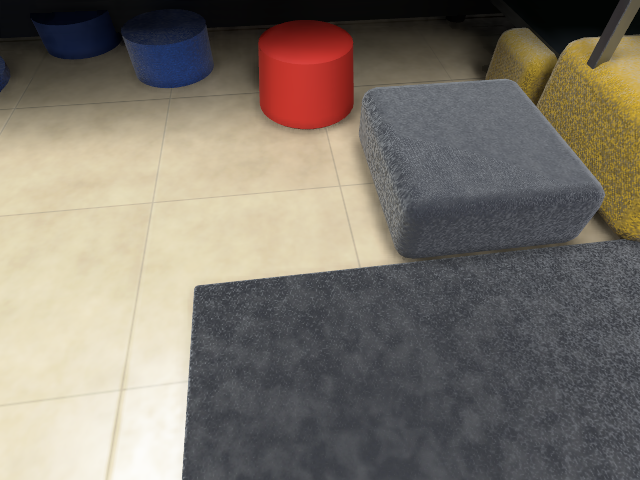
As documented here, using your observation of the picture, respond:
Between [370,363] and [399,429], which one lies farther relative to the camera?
[370,363]

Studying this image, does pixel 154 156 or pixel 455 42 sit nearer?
pixel 154 156

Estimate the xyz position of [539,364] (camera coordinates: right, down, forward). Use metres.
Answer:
(0.506, 0.287, 0.950)

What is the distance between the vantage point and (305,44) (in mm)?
1443

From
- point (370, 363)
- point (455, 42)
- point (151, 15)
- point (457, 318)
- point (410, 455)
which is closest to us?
point (410, 455)

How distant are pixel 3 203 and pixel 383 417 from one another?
4.279 feet

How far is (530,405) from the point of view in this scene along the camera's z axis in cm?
89.0

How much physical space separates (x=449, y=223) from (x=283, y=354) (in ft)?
1.70

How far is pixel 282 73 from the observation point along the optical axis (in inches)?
55.66

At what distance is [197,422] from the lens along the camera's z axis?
0.86 meters

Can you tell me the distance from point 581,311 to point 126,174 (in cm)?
141.6

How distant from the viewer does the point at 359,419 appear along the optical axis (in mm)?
869

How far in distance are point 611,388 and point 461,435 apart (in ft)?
1.21

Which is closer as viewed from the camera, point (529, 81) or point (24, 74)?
point (529, 81)

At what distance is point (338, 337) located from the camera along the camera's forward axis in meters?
0.99

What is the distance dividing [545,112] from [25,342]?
1.71 m

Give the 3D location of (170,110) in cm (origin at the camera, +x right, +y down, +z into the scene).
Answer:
(-59.2, -51.3, 163.1)

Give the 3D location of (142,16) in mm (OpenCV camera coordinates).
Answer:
(-758, -955, 1760)

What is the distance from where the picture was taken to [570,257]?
114.8 cm

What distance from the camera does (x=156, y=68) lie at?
1.67 metres

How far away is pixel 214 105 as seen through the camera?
65.21 inches

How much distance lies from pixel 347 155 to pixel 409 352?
0.76 metres

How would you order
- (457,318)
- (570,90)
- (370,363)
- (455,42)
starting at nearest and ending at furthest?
(370,363)
(457,318)
(570,90)
(455,42)
